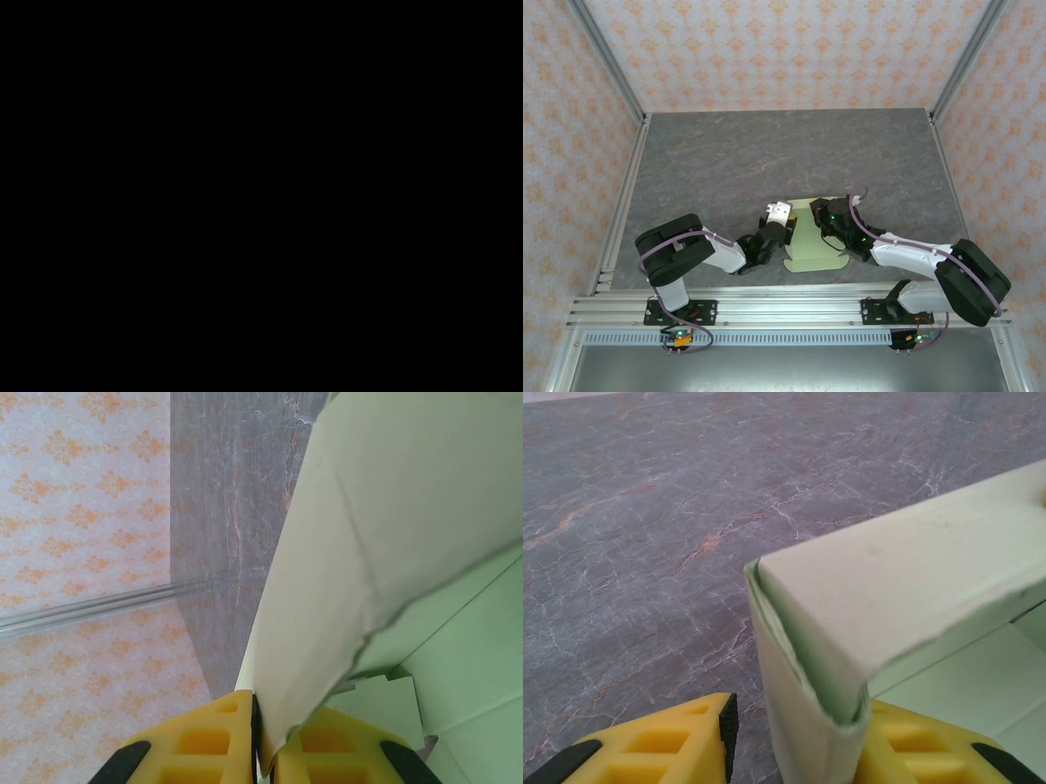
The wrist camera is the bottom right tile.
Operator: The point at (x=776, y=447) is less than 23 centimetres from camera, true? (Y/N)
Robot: N
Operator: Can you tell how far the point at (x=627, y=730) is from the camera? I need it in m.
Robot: ~0.068 metres
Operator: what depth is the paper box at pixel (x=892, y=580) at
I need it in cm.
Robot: ~6.3 centimetres
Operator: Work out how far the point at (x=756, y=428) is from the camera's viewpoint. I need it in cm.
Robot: ~35.7 centimetres
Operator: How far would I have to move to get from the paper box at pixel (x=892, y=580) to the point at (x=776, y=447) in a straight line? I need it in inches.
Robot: ~11.8 inches
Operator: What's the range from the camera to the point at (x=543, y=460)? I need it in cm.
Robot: ~29.9 centimetres
